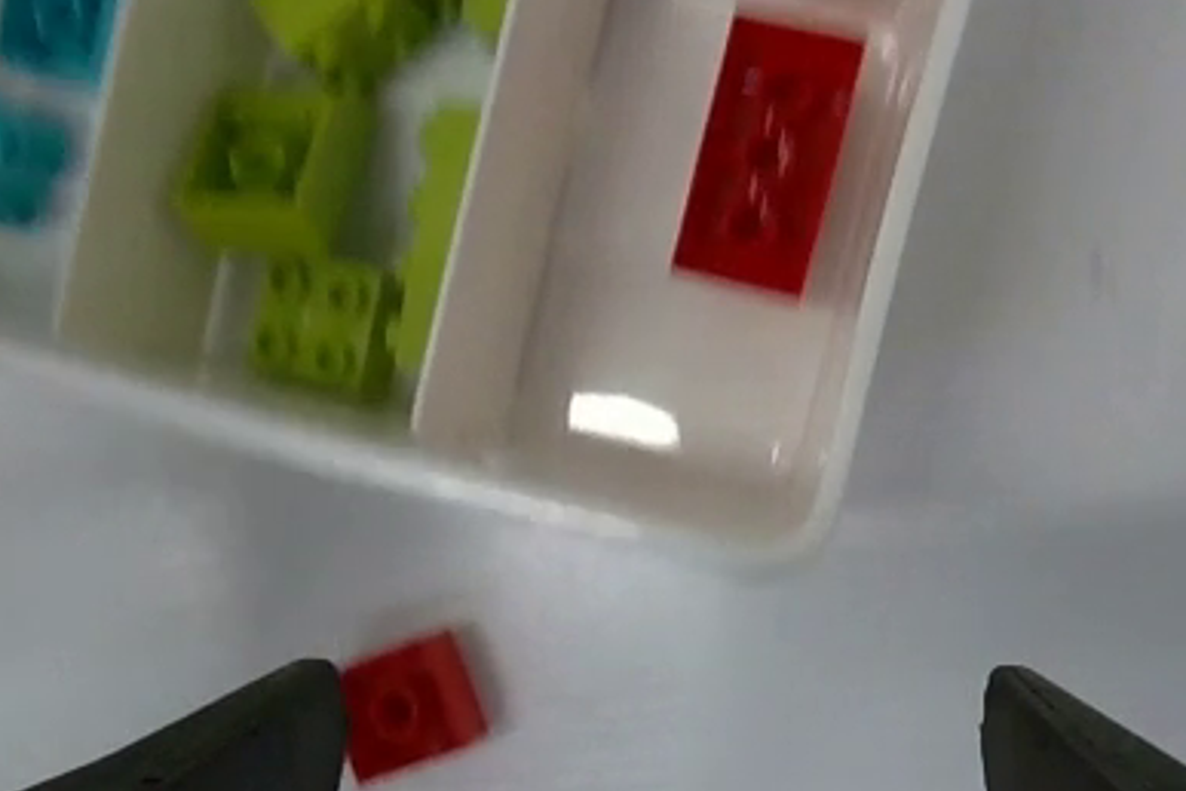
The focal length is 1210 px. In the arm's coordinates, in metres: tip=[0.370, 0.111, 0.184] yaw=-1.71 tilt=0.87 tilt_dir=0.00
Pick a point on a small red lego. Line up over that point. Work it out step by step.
Small red lego: pixel (409, 700)
Spot straight below the gripper: (793, 602)
Offset right in the image ≈ -0.097 m
Offset up in the image ≈ -0.025 m
Image right, in the arm's axes = (cos(yaw), sin(yaw)) = (cos(-1.71), sin(-1.71)) = (-0.139, -0.990)
Image up, in the arm's axes = (-sin(yaw), cos(yaw)) = (0.990, -0.139)
Move = offset right * image right + offset up * image up = -0.097 * (-0.139, -0.990) + (-0.025) * (0.990, -0.139) = (-0.011, 0.100) m
New position = tip + move = (0.370, 0.111) + (-0.011, 0.100) = (0.359, 0.211) m
Distance to move = sqrt((-0.011)^2 + 0.100^2) = 0.101 m
Lined up to begin with (within 0.02 m)? 0.101 >= 0.02, so no
